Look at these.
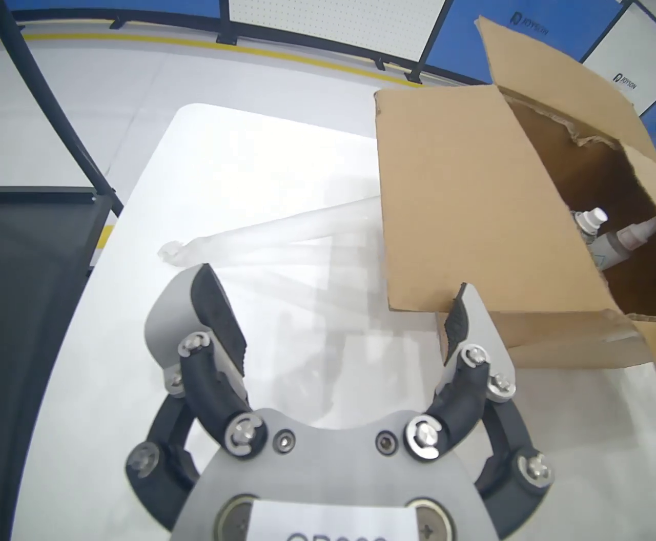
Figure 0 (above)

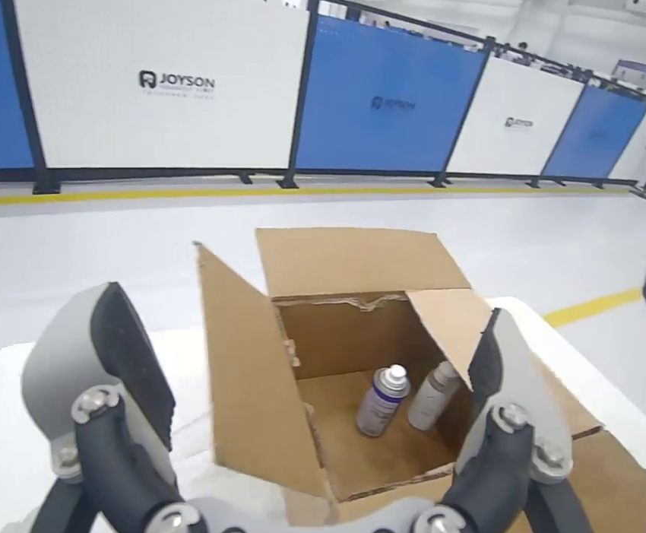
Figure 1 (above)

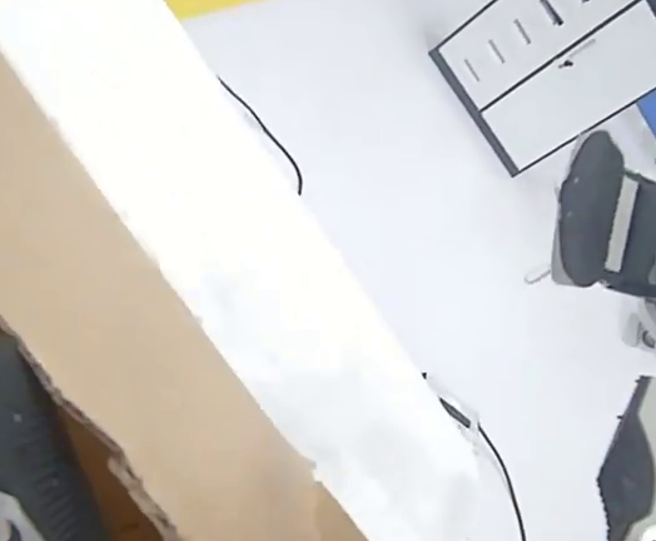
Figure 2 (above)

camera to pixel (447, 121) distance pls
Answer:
Somewhere near 256.8 centimetres.
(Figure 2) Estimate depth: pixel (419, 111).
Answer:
About 241.6 centimetres from the camera.
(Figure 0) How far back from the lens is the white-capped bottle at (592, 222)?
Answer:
Approximately 23.9 centimetres.
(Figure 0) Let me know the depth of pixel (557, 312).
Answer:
Its depth is about 11.9 centimetres.
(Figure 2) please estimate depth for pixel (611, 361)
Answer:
Roughly 273.8 centimetres from the viewpoint.
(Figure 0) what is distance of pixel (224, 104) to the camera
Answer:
Its depth is about 133.8 centimetres.
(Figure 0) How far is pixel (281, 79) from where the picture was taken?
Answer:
158.6 centimetres, roughly.
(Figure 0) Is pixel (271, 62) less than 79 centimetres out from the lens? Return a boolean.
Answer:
False
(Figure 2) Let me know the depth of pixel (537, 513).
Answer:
Close to 176.6 centimetres.
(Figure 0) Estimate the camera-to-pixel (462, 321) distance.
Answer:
10.1 centimetres or so.
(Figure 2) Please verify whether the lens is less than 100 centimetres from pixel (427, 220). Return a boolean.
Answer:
False
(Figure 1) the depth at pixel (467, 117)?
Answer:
That's 296.8 centimetres.
